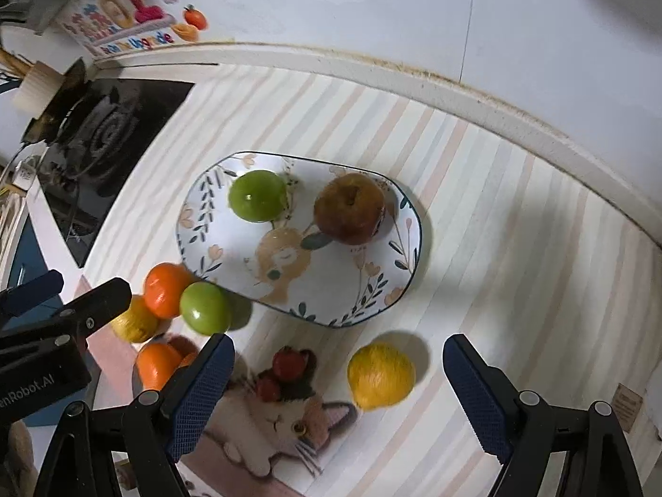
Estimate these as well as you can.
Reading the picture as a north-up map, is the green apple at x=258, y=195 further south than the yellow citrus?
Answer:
No
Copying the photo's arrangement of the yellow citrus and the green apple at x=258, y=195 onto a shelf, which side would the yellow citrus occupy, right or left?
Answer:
Right
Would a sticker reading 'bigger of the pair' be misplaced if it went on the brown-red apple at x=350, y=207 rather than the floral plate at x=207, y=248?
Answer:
Yes
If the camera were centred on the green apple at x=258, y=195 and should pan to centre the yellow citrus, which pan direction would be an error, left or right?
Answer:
Left
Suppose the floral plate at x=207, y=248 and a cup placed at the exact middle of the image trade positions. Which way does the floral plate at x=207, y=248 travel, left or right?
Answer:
Right
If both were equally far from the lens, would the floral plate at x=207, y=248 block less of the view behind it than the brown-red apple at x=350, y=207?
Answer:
No
